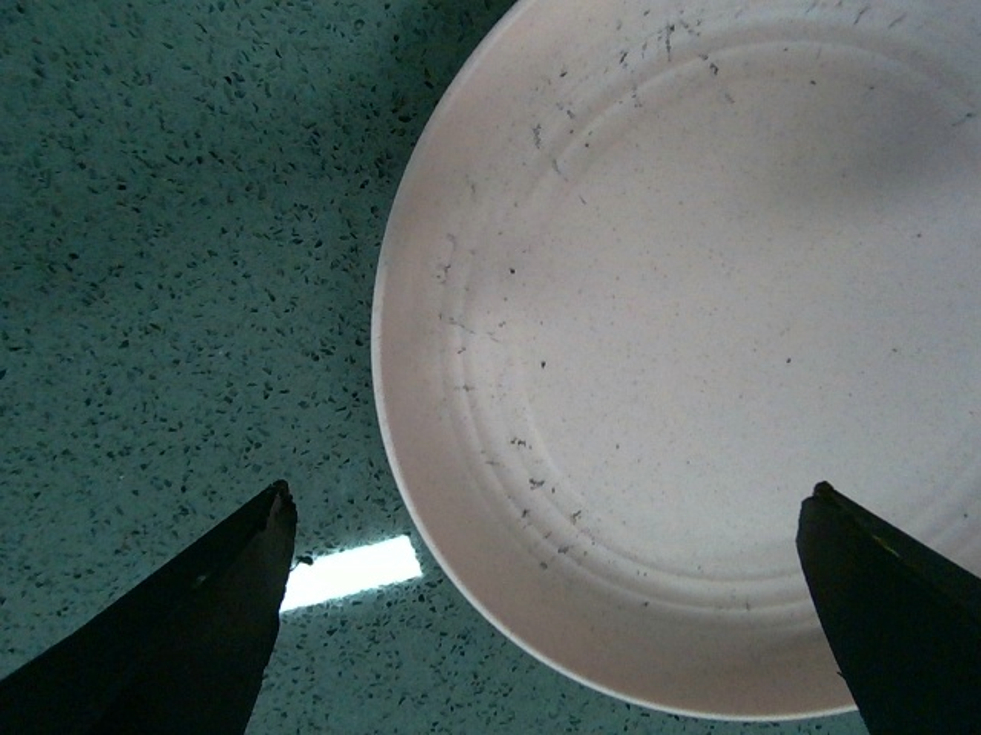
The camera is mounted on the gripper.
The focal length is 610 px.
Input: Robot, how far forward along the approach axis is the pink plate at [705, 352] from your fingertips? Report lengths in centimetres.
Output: about 8.0 cm
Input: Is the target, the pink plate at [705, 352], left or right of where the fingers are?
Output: right
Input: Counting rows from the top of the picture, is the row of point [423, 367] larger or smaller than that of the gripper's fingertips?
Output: smaller
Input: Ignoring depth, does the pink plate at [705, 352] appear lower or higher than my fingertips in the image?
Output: higher
